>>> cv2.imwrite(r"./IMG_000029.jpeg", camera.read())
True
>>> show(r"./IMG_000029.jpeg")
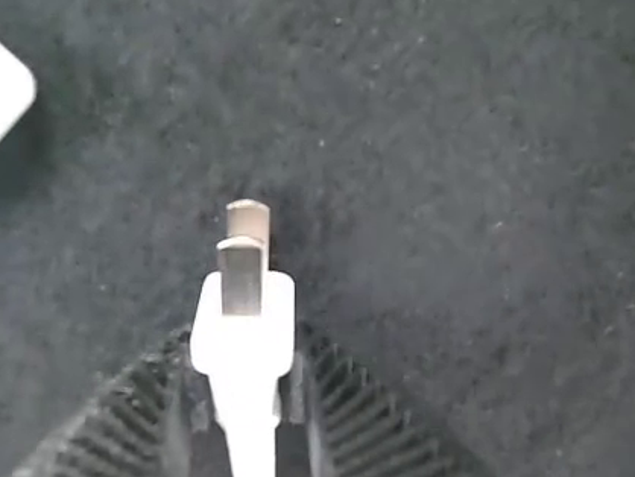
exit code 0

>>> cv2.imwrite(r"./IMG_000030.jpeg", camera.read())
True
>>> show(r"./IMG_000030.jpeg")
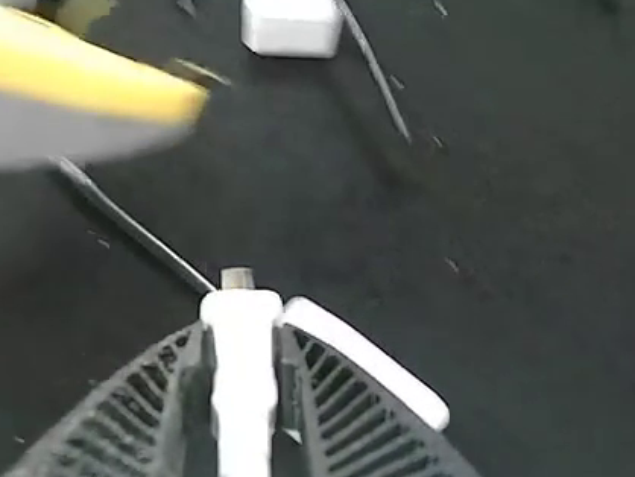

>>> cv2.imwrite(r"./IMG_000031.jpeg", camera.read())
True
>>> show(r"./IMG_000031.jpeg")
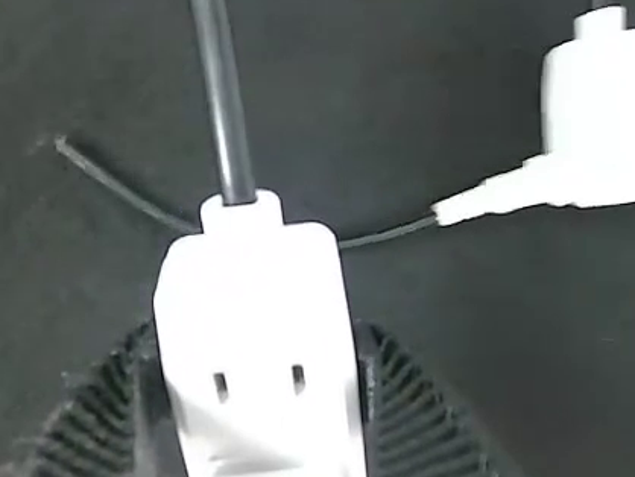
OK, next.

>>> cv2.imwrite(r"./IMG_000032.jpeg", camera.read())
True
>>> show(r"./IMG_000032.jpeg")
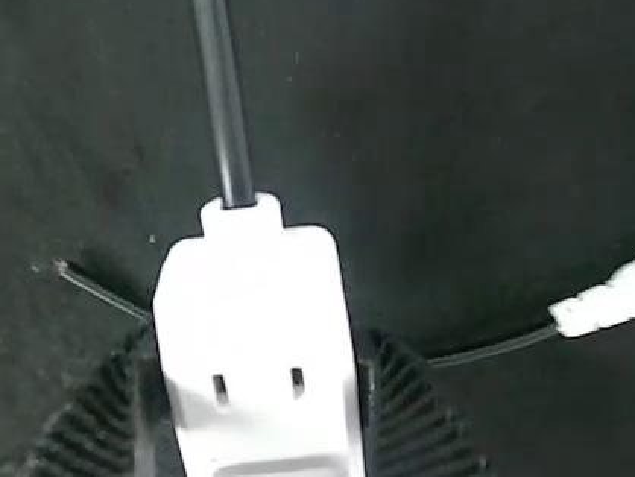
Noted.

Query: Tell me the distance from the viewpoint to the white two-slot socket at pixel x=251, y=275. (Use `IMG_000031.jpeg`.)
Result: 11.1 cm
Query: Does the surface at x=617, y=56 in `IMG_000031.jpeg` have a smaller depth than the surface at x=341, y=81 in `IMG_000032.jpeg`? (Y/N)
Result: N
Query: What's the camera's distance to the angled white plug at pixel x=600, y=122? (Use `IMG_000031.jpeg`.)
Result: 20.1 cm
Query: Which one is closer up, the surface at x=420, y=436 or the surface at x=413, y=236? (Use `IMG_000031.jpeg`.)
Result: the surface at x=420, y=436
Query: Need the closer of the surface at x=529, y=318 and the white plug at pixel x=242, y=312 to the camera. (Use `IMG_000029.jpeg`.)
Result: the white plug at pixel x=242, y=312
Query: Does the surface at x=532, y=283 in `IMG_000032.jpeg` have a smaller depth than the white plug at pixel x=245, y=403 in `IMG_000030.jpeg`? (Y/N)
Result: N
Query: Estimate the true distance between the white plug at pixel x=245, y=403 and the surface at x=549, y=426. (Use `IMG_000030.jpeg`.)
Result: 11.2 cm
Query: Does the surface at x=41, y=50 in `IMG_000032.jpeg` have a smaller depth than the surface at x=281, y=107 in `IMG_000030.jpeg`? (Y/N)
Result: Y
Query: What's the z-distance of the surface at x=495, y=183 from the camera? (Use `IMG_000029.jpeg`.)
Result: 11.9 cm
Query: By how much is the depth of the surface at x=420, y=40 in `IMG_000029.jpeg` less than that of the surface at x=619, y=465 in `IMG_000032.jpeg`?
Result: 7.6 cm
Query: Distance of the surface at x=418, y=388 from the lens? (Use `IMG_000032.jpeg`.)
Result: 11.0 cm
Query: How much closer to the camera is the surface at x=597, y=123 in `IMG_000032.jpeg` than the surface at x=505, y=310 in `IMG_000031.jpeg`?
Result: 6.9 cm
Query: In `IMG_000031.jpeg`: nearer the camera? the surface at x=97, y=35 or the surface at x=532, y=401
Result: the surface at x=97, y=35
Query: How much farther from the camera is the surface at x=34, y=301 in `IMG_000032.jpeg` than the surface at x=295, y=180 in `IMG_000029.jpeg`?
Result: 5.7 cm
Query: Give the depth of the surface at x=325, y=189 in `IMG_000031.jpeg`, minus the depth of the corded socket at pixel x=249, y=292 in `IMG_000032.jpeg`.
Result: 11.0 cm
